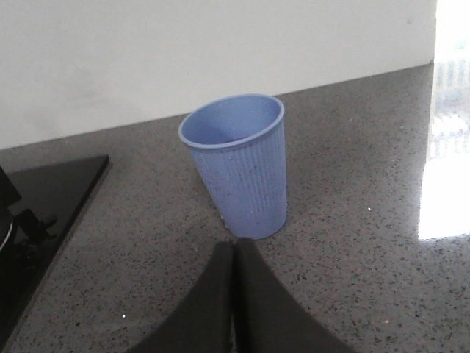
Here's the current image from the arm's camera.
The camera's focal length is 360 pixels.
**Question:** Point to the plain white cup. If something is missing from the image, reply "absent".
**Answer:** absent

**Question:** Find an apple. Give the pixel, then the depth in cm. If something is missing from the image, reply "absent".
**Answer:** absent

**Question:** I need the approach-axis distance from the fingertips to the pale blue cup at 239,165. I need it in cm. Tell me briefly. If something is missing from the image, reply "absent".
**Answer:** Approx. 13.7 centimetres.

